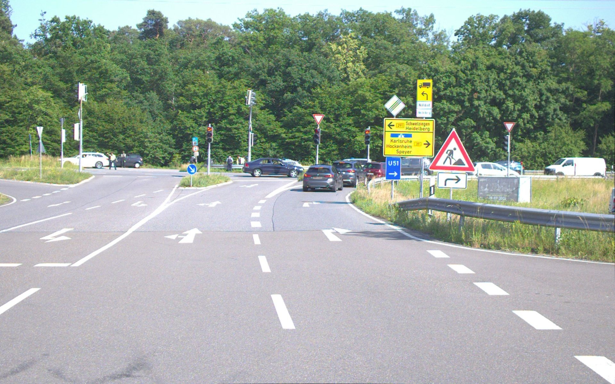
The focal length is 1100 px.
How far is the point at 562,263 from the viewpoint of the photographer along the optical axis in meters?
18.0

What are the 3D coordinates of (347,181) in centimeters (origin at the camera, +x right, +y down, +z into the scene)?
(225, -32, 5912)

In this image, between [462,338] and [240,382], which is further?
[462,338]

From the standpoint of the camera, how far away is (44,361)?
28.1 ft

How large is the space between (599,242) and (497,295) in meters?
6.80

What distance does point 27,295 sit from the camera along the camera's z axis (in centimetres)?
1283

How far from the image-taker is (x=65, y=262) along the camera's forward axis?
1746cm

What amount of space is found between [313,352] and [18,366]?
2.38 m

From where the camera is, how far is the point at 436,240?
74.7 ft

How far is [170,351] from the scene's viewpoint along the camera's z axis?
9.13m

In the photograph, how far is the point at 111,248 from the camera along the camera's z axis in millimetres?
20701

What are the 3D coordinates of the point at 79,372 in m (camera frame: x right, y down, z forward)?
(-1.68, 1.36, 8.17)

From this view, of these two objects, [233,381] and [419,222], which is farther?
[419,222]

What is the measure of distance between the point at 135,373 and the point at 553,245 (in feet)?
44.0

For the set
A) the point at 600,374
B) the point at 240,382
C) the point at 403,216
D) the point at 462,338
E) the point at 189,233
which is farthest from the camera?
the point at 403,216

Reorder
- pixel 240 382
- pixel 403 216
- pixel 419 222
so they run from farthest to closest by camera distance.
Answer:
1. pixel 403 216
2. pixel 419 222
3. pixel 240 382

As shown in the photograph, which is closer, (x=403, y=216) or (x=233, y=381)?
(x=233, y=381)

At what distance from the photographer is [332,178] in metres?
58.6

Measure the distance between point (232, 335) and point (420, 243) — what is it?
12.5m

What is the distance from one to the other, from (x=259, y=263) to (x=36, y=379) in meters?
9.89

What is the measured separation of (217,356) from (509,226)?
14.4m

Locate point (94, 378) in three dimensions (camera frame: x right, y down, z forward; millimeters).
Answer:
(-1537, 1376, 7997)

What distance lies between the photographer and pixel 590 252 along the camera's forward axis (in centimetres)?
1905
